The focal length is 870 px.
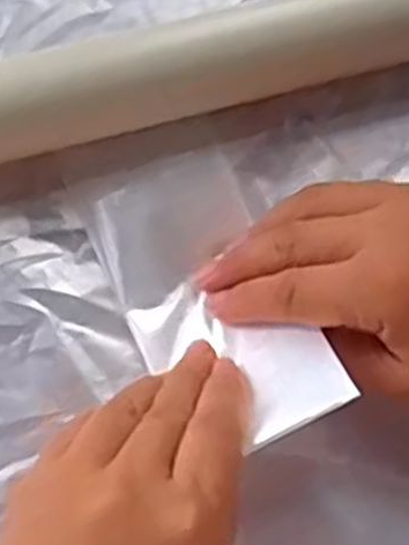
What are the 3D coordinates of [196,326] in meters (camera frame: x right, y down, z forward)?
(-0.003, 0.020, 0.336)

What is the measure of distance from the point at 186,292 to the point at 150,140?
2.65 inches

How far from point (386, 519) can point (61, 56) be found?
0.701ft

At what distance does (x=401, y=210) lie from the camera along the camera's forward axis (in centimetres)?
29.7

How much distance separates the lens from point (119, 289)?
33.8cm

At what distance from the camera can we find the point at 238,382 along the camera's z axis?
299 mm

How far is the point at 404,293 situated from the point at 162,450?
0.296 ft

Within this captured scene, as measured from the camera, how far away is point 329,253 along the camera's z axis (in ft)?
0.98

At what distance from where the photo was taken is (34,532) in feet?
0.83

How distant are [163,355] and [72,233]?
6.1 centimetres

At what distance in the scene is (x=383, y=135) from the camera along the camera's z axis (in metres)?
0.36

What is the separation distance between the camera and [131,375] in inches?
13.09

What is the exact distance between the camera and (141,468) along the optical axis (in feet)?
0.84

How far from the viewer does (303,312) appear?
0.30 meters

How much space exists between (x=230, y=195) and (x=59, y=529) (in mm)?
151

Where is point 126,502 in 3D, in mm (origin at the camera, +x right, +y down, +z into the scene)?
(-21, 62, 244)

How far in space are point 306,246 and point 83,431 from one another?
3.88 inches

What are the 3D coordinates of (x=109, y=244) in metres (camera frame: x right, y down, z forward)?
(-0.037, -0.011, 0.340)
